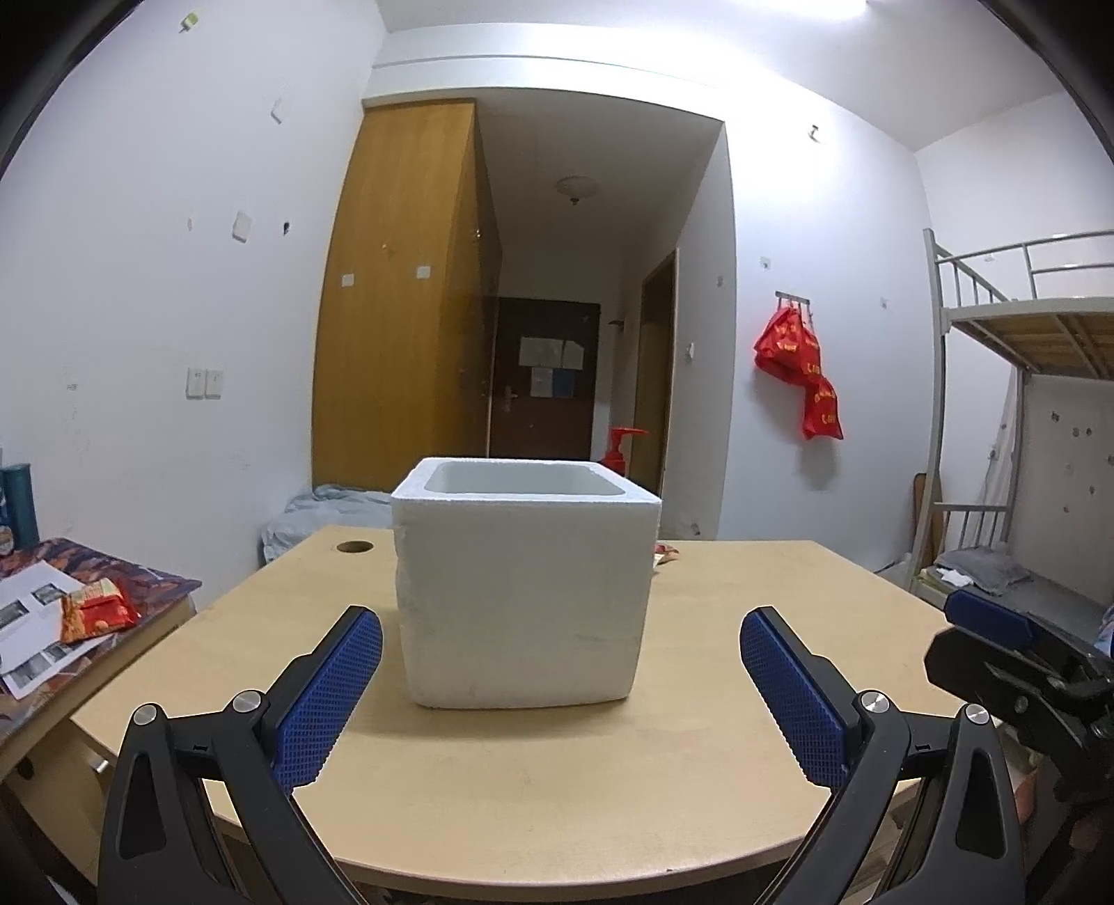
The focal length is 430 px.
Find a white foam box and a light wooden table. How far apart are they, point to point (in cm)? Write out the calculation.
White foam box: pixel (526, 585), depth ≈ 26.7 cm
Light wooden table: pixel (696, 720), depth ≈ 27.7 cm
Offset in the image plane ≈ 16.8 cm
Depth offset = 27.7 - 26.7 = 1.0 cm
Straight-line distance = √(offset in the image plane² + depth offset²) = √(16.8² + 1.0²) = 16.8 cm
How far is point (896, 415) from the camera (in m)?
1.795
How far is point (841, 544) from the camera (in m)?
1.890
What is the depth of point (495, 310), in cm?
394.7
